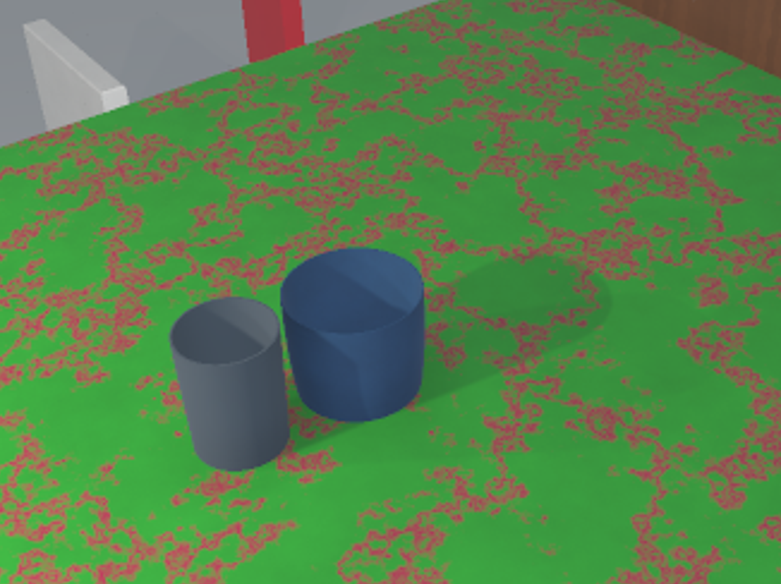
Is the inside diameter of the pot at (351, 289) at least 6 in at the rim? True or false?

False.

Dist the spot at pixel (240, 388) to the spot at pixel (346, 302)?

~6 in.

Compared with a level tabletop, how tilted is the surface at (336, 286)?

~89 deg.

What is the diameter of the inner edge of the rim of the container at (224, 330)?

~3 in.

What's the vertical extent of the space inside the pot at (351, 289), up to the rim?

~3 in.

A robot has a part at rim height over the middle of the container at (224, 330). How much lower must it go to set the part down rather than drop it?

~4 in.

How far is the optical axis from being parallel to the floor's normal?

~53 deg.

